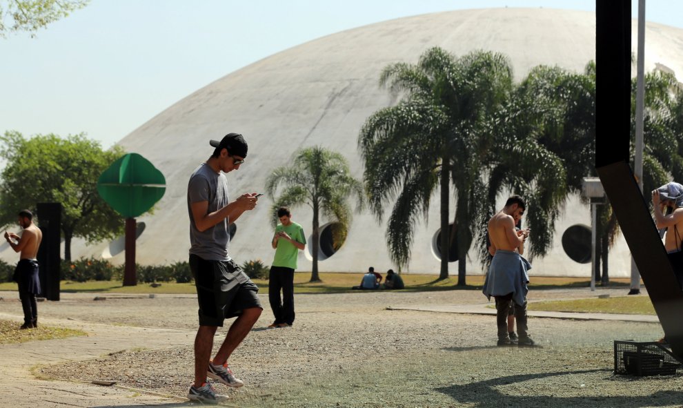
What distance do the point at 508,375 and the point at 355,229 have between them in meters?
33.8

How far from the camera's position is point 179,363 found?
847cm

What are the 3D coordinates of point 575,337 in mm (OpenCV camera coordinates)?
(2752, 1569, 11000)

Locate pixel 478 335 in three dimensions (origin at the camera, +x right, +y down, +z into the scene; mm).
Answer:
(1671, 1608, 11391)

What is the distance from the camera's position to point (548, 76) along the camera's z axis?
32562 millimetres

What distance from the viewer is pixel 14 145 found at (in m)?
41.6

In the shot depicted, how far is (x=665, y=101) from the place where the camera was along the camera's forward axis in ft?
102

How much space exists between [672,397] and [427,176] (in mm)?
23313

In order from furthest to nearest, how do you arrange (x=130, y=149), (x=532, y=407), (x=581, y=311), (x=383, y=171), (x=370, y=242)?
(x=130, y=149) > (x=370, y=242) > (x=383, y=171) > (x=581, y=311) > (x=532, y=407)

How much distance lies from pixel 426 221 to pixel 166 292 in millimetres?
9011

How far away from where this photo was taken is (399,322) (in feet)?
45.4

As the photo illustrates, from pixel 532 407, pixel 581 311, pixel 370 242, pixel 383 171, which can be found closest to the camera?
pixel 532 407

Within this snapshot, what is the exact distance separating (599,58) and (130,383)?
13.8 feet

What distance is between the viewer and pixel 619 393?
6.45m

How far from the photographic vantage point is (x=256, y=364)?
8.48m

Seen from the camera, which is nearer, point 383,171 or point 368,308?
point 368,308

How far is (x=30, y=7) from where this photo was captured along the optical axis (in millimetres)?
13484

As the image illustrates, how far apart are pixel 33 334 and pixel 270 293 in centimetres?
320

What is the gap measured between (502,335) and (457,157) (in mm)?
18801

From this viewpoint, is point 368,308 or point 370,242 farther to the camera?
point 370,242

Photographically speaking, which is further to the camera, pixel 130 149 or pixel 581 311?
pixel 130 149

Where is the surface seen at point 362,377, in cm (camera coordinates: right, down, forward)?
(16, 136, 730)

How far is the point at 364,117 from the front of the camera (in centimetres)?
4606
